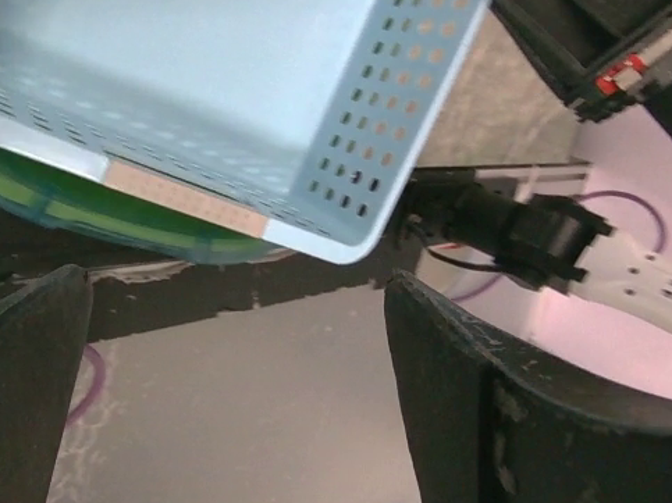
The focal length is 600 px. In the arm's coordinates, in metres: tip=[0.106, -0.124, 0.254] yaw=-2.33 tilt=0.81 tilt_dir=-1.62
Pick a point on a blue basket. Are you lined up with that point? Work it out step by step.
Blue basket: pixel (223, 20)
Where the gripper would land if lowered straight down: (50, 155)
Gap right in the picture ≈ 0.131 m
Gap up in the picture ≈ 0.040 m
Picture right, in the arm's axes = (cos(yaw), sin(yaw)) = (cos(-2.33), sin(-2.33)) = (-0.688, -0.725)
Picture up, in the arm's axes = (-sin(yaw), cos(yaw)) = (0.725, -0.688)
Move = gap right * picture right + gap up * picture up = 0.131 * (-0.688, -0.725) + 0.040 * (0.725, -0.688) = (-0.061, -0.122) m
Target = tip + move = (0.106, -0.124) + (-0.061, -0.122) = (0.045, -0.246) m
Distance to move = sqrt((-0.061)^2 + (-0.122)^2) = 0.136 m
Lined up (within 0.02 m)? 0.136 >= 0.02, so no
